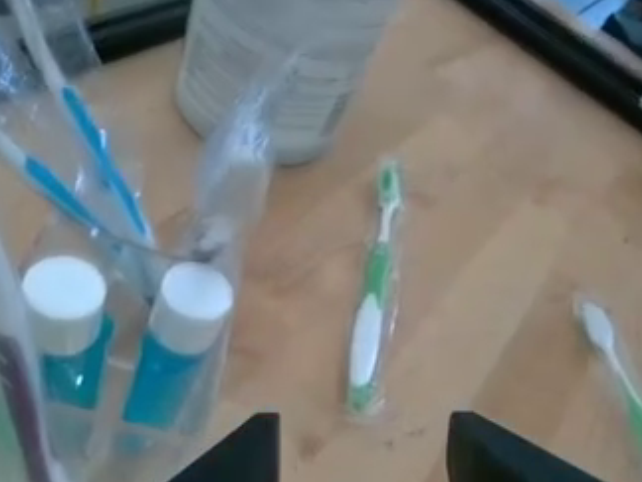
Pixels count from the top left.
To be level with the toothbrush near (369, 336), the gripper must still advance 20.8 centimetres.
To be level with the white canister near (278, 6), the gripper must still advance 25.2 centimetres.
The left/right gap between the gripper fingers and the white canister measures 2.3 centimetres to the left.
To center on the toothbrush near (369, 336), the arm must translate right.
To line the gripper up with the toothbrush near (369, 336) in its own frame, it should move 2.3 centimetres to the right and 6.3 centimetres down.
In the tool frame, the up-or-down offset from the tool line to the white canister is 9.3 centimetres up.
